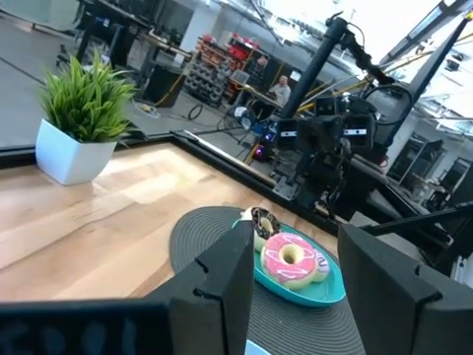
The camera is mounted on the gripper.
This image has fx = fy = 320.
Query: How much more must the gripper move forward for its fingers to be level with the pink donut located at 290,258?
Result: 32.4cm
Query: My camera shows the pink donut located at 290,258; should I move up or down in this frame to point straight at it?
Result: Down
